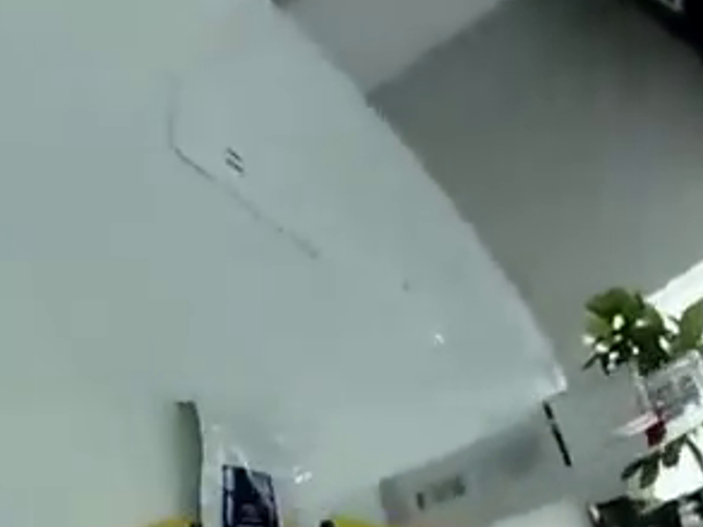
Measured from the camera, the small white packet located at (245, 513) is 13 cm away.
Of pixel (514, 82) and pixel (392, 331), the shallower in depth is pixel (392, 331).
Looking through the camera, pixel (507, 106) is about 296 cm away.
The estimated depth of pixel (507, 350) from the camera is 78 cm.
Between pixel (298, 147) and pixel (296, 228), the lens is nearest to pixel (296, 228).
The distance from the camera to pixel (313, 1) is 225 cm.
